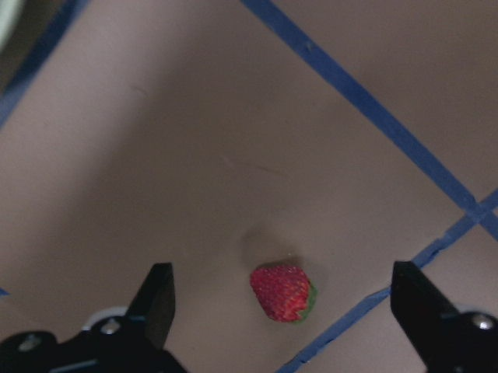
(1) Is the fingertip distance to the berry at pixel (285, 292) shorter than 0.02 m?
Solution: no
